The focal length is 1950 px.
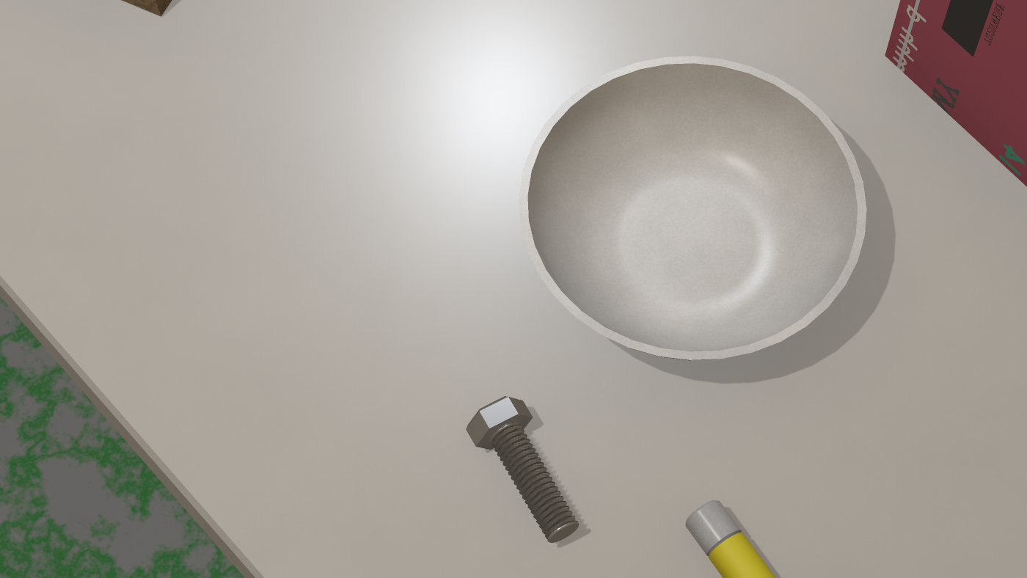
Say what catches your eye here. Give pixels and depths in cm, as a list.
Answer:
- bowl (692, 207): 69.0 cm

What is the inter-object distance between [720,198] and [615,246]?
4.2 cm

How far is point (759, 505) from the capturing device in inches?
25.37

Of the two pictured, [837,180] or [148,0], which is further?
[148,0]

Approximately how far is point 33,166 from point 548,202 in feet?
0.620

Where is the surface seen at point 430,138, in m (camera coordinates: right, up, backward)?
(-0.030, 0.055, -0.709)

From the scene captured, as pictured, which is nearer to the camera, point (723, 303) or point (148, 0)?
point (723, 303)

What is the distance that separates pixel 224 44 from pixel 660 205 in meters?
0.175

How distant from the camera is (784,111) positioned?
684mm

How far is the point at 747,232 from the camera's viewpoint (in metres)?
0.685

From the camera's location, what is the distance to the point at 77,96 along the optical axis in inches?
28.33

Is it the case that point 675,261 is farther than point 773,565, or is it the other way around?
point 675,261

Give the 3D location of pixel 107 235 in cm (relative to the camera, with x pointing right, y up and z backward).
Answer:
(-14.4, 1.9, -69.3)

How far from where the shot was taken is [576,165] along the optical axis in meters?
0.686

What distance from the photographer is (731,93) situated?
0.690m

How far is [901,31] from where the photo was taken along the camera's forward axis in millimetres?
702

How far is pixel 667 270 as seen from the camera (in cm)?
67.9

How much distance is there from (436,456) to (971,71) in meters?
0.229
